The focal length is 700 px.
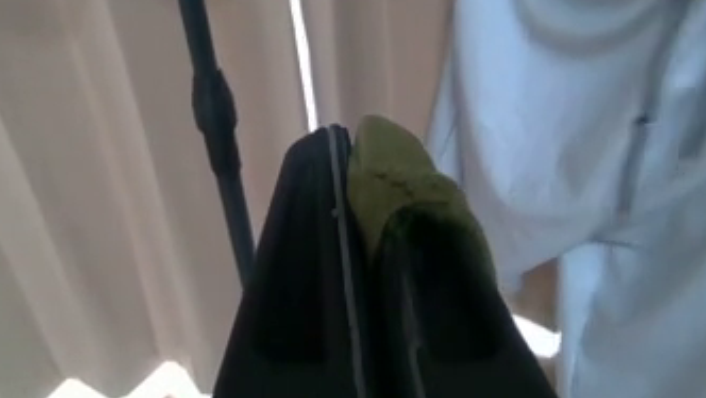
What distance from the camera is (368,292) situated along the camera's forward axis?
9.9 centimetres

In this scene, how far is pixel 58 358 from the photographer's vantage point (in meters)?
1.23

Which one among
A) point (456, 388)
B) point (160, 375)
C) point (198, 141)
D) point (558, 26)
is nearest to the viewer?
point (456, 388)

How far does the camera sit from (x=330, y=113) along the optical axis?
91.3 centimetres

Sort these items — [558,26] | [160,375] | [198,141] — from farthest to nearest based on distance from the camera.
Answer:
1. [160,375]
2. [198,141]
3. [558,26]

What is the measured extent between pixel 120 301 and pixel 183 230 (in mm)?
233

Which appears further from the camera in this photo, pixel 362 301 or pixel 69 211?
pixel 69 211

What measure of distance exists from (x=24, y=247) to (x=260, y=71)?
46.8 centimetres

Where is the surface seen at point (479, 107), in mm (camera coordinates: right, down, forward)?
(128, -95, 733)

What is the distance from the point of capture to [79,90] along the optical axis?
85.7cm

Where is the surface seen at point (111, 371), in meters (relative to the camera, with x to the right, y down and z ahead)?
(-0.447, 0.318, 1.270)

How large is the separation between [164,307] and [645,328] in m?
0.76

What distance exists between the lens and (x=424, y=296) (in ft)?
0.31

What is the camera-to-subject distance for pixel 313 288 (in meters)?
0.10

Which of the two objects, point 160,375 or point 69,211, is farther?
point 160,375

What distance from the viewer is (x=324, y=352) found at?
0.286 feet

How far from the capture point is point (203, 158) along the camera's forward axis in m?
0.94

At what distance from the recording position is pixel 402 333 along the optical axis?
88 millimetres

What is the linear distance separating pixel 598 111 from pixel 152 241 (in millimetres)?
672

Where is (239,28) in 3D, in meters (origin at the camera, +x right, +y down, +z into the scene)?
(-0.137, -0.204, 0.825)

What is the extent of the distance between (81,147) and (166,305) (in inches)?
13.97

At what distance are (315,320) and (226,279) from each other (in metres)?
1.04

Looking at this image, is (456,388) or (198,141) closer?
(456,388)
